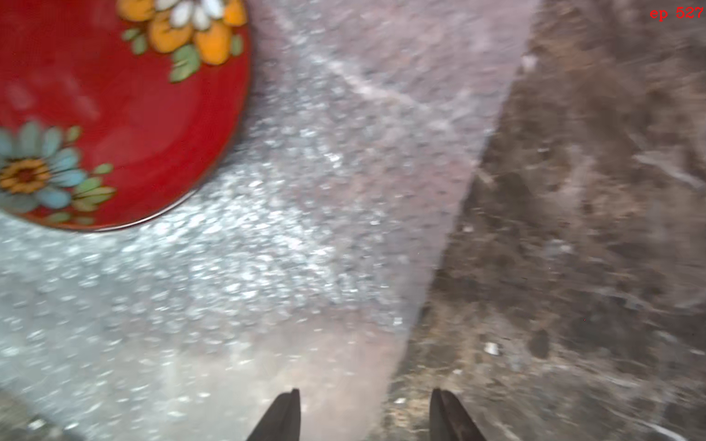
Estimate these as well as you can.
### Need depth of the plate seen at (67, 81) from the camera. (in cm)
16 centimetres

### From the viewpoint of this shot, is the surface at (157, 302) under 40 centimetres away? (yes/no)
yes

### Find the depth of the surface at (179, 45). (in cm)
16 centimetres

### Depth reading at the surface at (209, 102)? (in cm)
16 centimetres

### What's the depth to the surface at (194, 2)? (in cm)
16 centimetres

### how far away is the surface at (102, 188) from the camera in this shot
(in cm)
16 centimetres

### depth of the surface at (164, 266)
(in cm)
17 centimetres

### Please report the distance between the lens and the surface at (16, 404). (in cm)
17 centimetres

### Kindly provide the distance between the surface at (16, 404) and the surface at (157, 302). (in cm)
9 centimetres

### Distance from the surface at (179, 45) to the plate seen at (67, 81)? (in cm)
6 centimetres

